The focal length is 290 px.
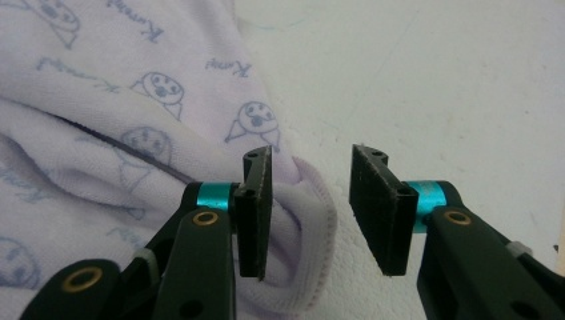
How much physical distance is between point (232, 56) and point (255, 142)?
0.06 metres

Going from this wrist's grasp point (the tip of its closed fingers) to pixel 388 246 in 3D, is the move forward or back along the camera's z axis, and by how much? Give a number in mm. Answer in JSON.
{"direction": "back", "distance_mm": 36}

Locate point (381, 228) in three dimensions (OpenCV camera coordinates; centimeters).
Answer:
(2.8, 1.9, 8.1)

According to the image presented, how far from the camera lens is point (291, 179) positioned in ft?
0.48

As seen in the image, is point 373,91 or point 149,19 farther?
point 373,91

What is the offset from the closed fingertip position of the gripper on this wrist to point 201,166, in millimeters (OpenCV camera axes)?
(-44, -4, 16)

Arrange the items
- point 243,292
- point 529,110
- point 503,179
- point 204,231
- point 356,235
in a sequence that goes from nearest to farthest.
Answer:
1. point 204,231
2. point 243,292
3. point 356,235
4. point 503,179
5. point 529,110

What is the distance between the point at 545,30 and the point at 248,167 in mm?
285

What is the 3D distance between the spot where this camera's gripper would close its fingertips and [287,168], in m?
0.04

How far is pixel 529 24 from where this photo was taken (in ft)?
0.77

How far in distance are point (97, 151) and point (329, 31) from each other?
0.18 metres

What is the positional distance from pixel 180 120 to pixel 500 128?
189mm

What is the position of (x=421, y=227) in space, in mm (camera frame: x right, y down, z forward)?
(37, 18, 77)

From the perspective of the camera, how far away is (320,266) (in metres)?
0.12

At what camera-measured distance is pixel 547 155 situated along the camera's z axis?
169 millimetres

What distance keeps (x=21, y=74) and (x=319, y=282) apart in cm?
14.8

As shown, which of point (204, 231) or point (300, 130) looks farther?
point (300, 130)

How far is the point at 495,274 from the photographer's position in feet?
0.17

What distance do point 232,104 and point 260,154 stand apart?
0.239 ft

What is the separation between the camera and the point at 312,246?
0.12 metres

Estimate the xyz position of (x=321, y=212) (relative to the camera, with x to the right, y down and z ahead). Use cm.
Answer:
(1.8, 2.4, 13.0)

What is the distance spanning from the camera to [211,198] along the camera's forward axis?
7.9 cm

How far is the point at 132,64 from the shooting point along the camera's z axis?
0.15m

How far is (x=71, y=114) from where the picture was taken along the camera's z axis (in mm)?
122

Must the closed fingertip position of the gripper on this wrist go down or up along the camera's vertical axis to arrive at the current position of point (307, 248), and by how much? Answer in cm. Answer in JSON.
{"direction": "down", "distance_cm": 3.0}

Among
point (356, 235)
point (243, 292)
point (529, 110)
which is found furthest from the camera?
point (529, 110)

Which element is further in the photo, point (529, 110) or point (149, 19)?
point (529, 110)
